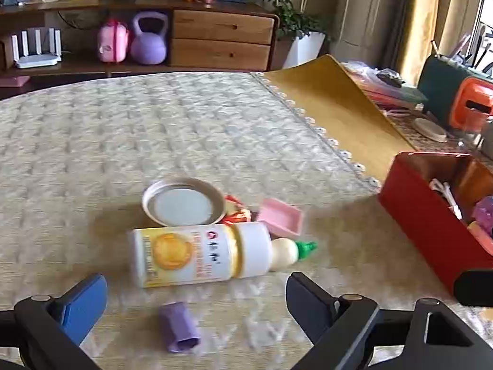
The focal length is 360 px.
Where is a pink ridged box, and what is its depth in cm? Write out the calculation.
Location: (280, 216)
Edges: (258, 210), (301, 228)
Span in the image = √((301 − 258)² + (228 − 210)²) = 47 px
True span ≈ 4.7 cm
Depth = focal length × true span ÷ span in the image = 360 × 4.7 ÷ 47 = 36.0 cm
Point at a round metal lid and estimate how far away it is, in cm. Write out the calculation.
Location: (183, 204)
Edges: (141, 204), (224, 199)
Span in the image = √((224 − 141)² + (204 − 199)²) = 83 px
True span ≈ 7.8 cm
Depth = focal length × true span ÷ span in the image = 360 × 7.8 ÷ 83 = 33.8 cm
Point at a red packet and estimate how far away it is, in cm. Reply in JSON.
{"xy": [238, 211], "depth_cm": 33.6}
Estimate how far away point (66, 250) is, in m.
0.298
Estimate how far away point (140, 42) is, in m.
1.625
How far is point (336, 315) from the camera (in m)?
0.098
